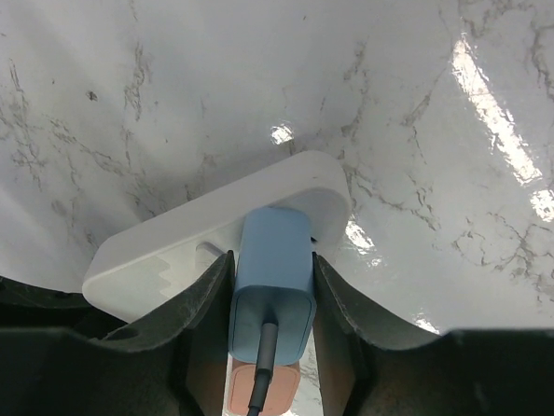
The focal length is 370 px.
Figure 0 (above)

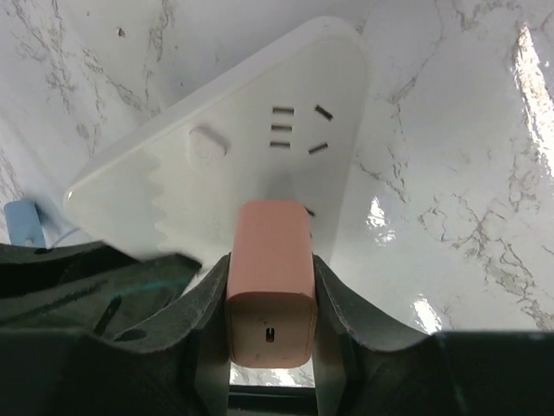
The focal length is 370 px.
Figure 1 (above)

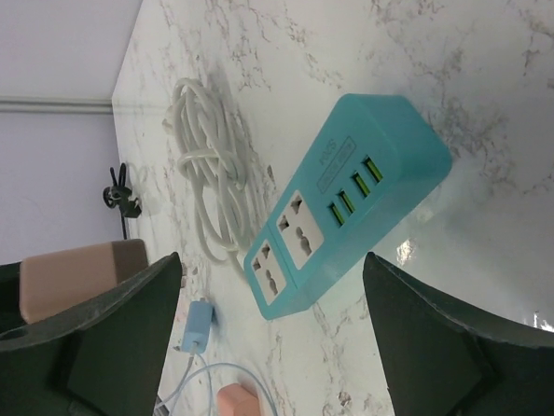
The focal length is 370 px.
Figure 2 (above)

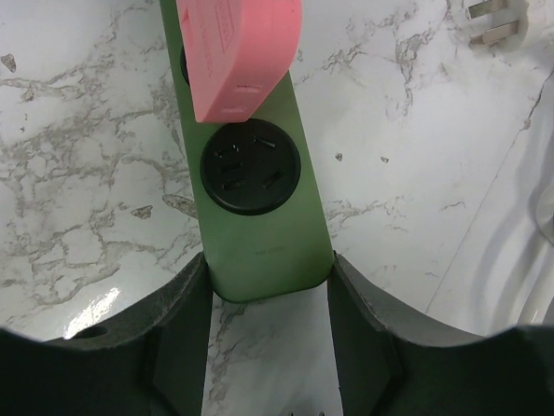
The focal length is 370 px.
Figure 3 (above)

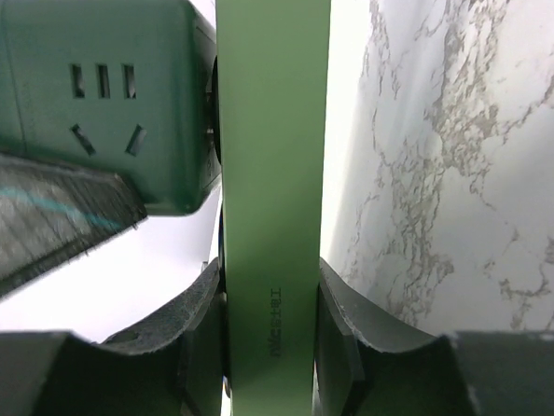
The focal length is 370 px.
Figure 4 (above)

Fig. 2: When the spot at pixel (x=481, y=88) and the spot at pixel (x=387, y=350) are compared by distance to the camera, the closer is the spot at pixel (x=387, y=350).
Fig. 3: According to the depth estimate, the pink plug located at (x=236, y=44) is 9 centimeters from the camera.
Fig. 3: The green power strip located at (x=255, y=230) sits 13 centimeters from the camera.
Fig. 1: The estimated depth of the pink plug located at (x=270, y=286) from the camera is 10 centimeters.
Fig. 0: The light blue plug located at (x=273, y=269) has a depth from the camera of 12 centimeters.
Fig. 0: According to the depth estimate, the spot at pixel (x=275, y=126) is 18 centimeters from the camera.
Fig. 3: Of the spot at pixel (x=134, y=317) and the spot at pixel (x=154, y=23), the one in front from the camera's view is the spot at pixel (x=134, y=317).
